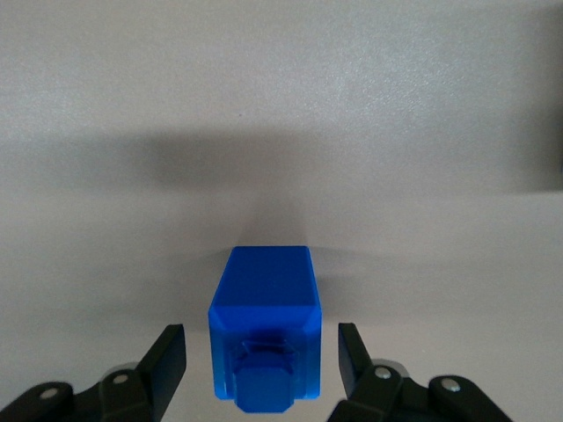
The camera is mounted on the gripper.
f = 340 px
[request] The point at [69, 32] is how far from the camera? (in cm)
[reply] 16.8 centimeters
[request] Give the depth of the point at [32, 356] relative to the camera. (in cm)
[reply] 21.7 centimeters
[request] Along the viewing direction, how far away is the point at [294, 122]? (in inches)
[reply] 7.1 inches
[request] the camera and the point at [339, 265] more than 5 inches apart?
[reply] Yes
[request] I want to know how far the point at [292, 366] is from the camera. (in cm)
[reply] 12.9 centimeters
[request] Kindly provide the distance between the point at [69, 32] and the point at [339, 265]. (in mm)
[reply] 188 millimeters
